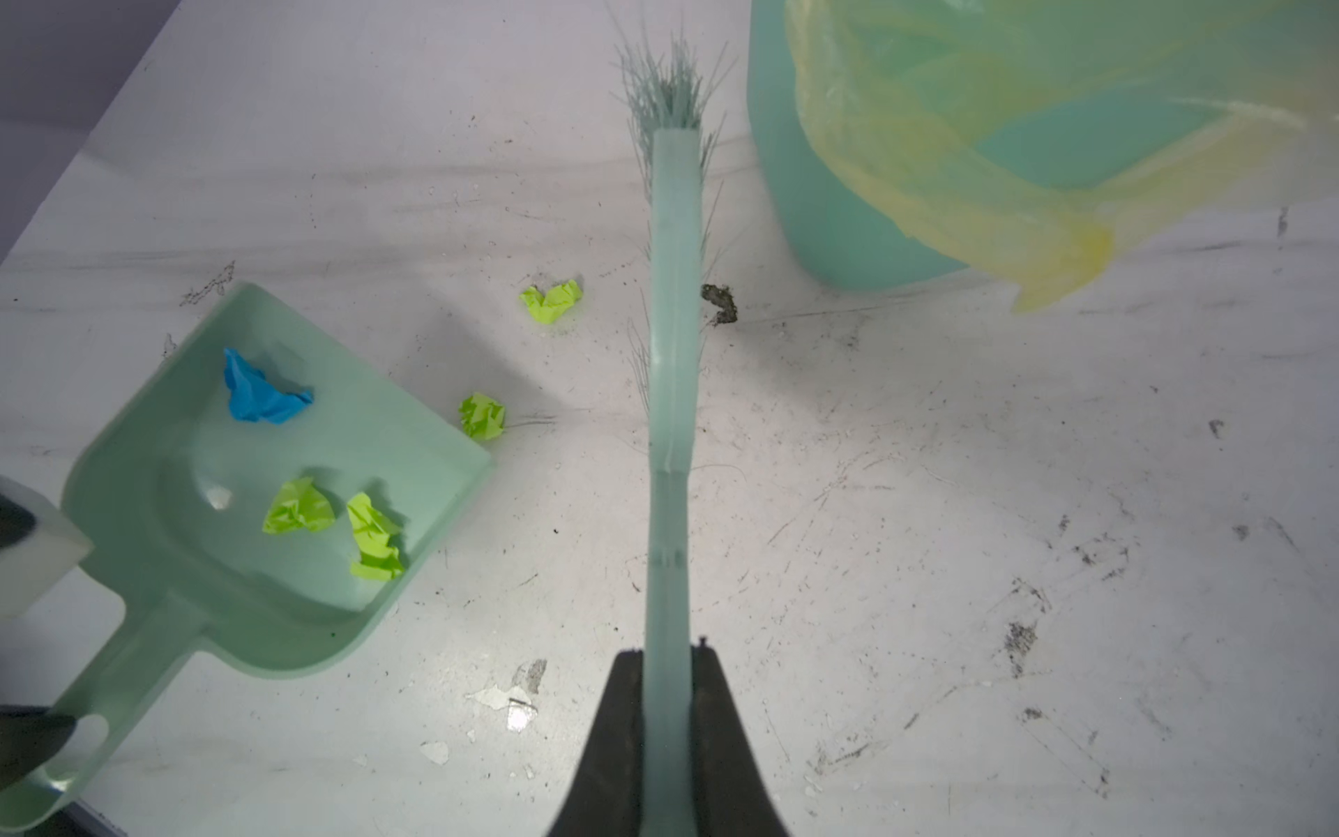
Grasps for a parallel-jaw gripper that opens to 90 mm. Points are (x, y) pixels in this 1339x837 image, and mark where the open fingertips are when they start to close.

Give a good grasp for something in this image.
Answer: [[508, 335], [599, 267]]

